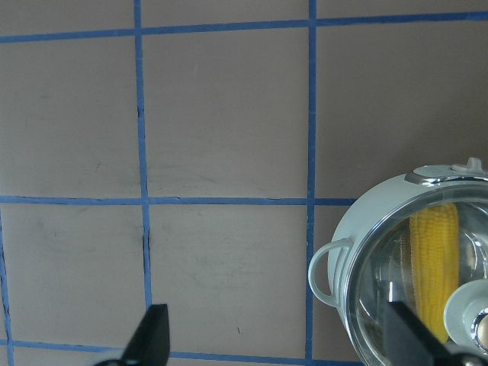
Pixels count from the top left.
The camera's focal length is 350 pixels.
Operator: Is the fingertip distance to the corn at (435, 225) shorter than 40 cm? Return a boolean.
Robot: true
